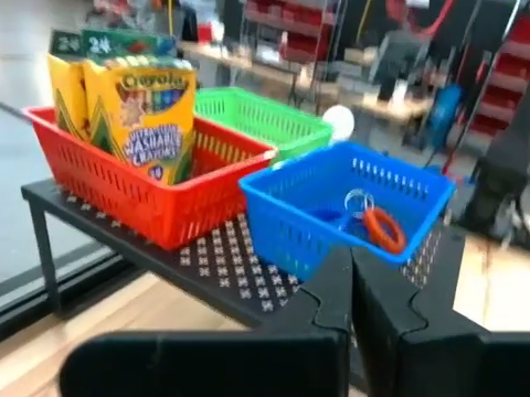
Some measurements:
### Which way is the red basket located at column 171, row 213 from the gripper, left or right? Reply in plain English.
Compared with the jaws, the red basket located at column 171, row 213 is off to the left.

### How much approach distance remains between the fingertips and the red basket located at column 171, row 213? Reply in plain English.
The axial distance from the jaws to the red basket located at column 171, row 213 is 10.2 centimetres.

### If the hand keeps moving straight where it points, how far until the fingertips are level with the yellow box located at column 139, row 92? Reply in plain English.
Along where the gripper points, the separation between its tips and the yellow box located at column 139, row 92 is 16.2 centimetres.

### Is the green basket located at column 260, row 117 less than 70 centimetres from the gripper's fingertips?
Yes.

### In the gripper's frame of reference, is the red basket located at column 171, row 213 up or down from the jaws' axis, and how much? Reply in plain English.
The up/down offset of the red basket located at column 171, row 213 from the tool axis, in gripper coordinates, is 2.4 centimetres down.

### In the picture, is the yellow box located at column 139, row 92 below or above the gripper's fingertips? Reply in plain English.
In the picture, the yellow box located at column 139, row 92 is above the gripper's fingertips.

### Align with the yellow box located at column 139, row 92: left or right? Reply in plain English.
The lateral correction needed for the yellow box located at column 139, row 92 is to the left.

